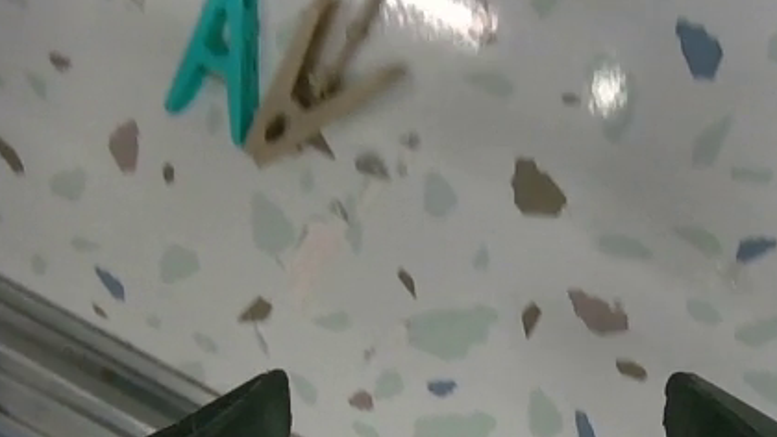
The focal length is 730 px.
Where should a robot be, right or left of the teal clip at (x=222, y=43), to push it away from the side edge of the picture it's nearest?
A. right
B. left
B
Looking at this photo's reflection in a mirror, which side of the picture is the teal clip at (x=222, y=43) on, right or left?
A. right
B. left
A
